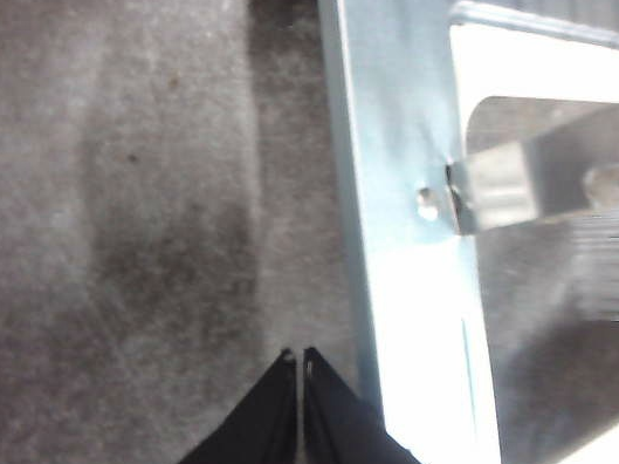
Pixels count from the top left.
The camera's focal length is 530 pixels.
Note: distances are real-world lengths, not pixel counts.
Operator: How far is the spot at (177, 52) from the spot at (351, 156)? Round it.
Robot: 0.06 m.
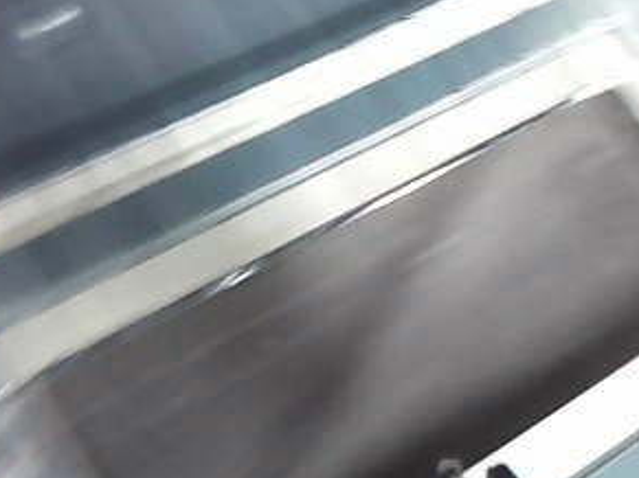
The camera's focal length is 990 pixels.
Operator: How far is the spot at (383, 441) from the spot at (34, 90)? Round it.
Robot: 0.16 m.
